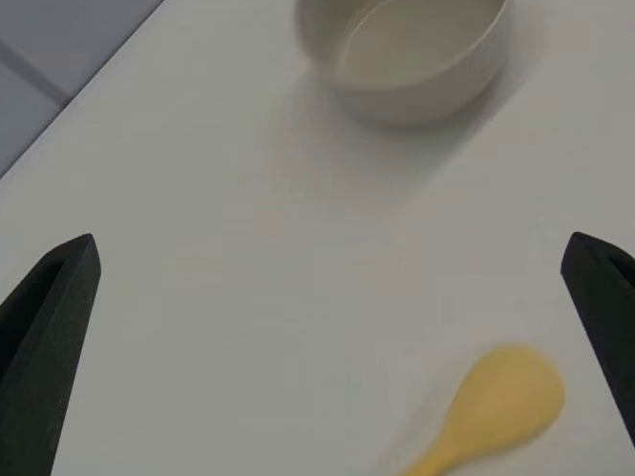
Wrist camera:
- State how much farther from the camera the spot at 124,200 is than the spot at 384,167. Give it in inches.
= 2.3
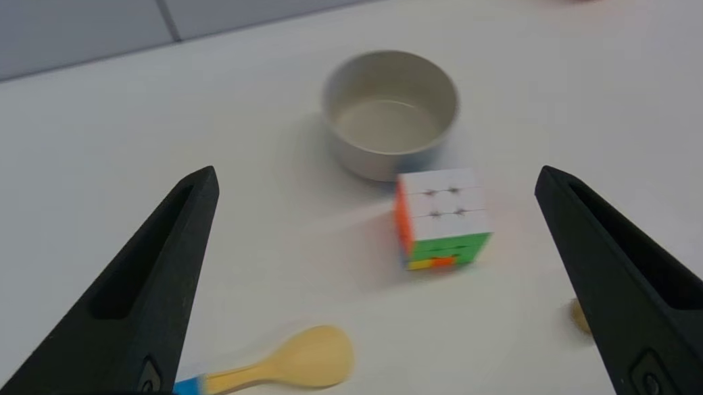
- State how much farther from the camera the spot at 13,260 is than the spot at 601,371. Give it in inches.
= 2.4
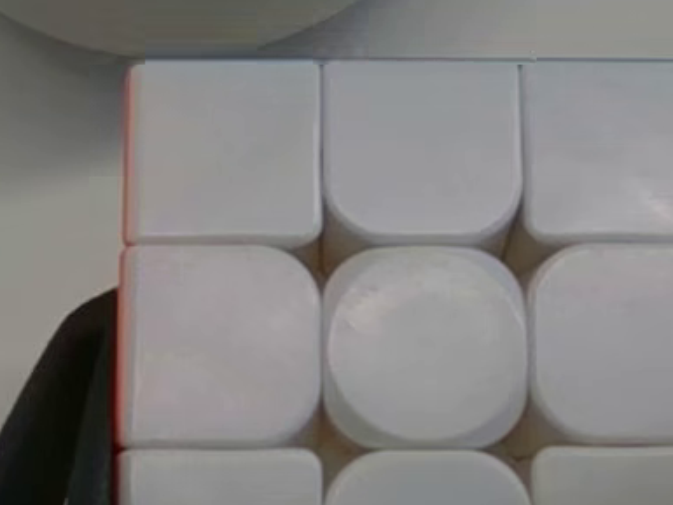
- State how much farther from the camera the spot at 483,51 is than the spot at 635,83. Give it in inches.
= 3.4
